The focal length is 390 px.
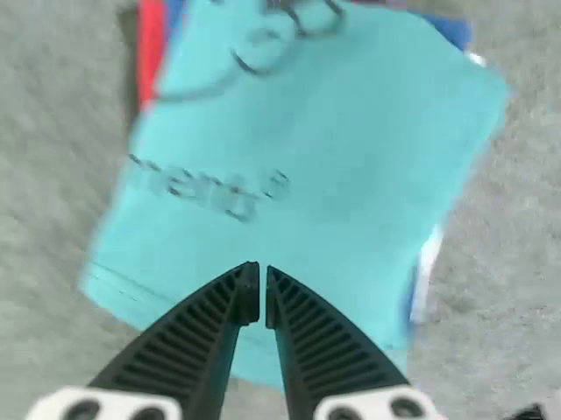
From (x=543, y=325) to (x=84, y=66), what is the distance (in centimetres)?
35.4

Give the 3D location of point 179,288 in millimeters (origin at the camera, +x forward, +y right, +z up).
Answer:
(184, -51, -36)

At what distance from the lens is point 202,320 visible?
0.337 ft

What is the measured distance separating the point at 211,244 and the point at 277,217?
33 millimetres

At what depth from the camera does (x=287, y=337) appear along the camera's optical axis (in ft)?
0.320

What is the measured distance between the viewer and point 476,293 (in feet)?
0.916

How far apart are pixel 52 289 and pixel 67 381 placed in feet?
0.201

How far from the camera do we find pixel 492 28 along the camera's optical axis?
0.838ft

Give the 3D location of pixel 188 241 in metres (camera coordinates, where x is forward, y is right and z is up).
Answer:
(0.184, -0.047, -0.014)

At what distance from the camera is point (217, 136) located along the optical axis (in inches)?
7.02

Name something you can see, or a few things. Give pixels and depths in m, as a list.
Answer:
- teal shirt [307,175]: 0.181 m

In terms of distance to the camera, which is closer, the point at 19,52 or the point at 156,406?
the point at 156,406

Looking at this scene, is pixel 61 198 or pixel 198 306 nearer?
pixel 198 306

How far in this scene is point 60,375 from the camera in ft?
0.828

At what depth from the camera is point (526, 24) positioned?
257mm

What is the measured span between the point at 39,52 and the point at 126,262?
0.142 metres

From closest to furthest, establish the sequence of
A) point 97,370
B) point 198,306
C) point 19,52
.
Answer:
point 198,306 → point 19,52 → point 97,370

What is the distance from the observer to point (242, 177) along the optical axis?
7.12 inches
